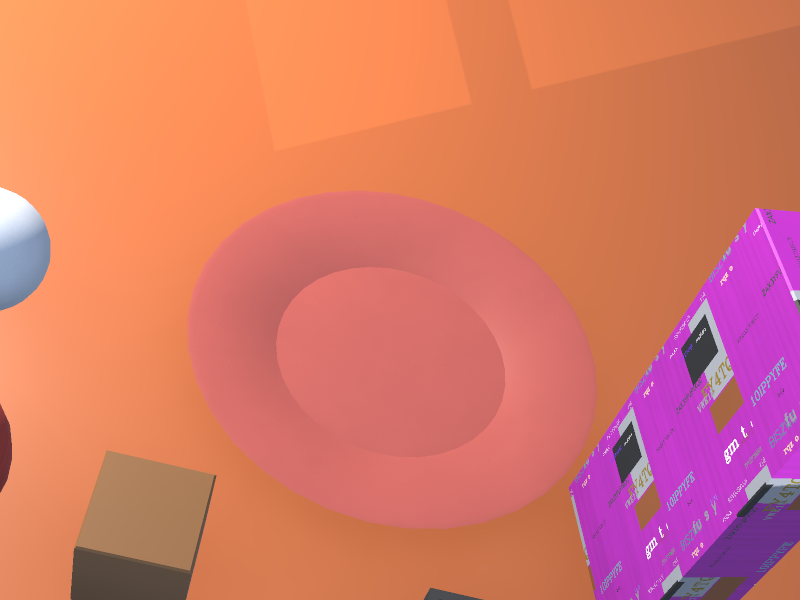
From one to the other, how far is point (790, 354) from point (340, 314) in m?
0.254

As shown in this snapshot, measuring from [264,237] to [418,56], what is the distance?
20.6cm

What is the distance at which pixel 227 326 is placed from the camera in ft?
1.842

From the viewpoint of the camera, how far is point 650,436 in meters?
0.487

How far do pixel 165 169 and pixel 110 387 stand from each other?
144 millimetres

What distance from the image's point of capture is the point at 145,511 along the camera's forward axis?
1.493ft

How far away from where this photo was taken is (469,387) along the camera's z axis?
583mm

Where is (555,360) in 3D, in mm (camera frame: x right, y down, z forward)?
(78, 30, 597)

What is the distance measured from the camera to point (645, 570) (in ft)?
1.589

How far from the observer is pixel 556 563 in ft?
1.759

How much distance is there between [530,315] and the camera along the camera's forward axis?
61.3cm

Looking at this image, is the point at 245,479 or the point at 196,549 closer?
the point at 196,549

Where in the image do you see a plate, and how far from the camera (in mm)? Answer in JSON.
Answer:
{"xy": [392, 359], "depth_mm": 583}

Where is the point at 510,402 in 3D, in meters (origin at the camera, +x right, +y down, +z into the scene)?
(0.054, 0.050, 0.581)

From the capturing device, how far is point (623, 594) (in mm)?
502

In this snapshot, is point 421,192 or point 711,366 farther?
point 421,192

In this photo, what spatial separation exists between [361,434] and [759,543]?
189 millimetres

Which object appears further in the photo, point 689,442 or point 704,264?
point 704,264
